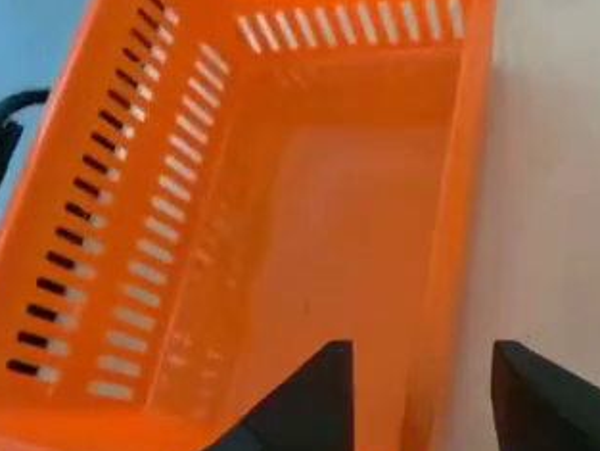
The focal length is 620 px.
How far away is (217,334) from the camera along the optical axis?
188 mm

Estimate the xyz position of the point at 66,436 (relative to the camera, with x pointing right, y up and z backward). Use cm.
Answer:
(-5.0, -4.6, -13.5)

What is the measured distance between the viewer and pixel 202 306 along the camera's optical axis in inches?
7.57

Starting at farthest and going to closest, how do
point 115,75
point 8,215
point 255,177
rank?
point 255,177, point 115,75, point 8,215

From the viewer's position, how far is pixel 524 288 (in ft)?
0.516

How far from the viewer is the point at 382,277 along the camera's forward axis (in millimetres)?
174

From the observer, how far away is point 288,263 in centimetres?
18.9

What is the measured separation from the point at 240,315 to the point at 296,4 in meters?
0.098

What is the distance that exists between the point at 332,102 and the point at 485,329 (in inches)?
3.67

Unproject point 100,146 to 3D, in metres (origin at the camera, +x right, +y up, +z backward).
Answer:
(-0.054, 0.021, -0.177)

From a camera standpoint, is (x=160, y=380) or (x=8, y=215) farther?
(x=160, y=380)

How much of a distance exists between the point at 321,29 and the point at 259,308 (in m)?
0.091

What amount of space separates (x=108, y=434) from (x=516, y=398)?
0.316 ft

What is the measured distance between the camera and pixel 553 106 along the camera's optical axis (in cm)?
17.6

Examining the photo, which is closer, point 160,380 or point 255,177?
point 160,380

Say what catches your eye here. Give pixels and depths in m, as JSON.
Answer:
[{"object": "basket", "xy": [240, 212], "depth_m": 0.205}]

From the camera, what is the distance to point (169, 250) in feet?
0.635

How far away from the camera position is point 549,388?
79 mm
